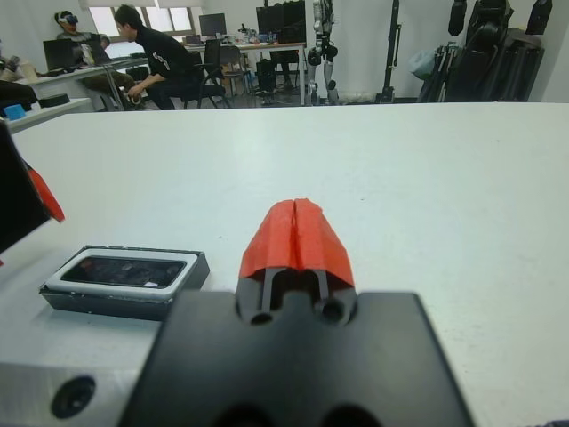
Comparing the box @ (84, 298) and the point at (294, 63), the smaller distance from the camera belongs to the box @ (84, 298).
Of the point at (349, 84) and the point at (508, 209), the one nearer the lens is the point at (508, 209).
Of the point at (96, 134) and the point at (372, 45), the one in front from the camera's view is the point at (96, 134).
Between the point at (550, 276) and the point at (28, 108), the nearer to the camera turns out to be the point at (550, 276).
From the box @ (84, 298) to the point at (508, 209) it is 339 mm.
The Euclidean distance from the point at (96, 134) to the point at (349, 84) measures 3013 mm.
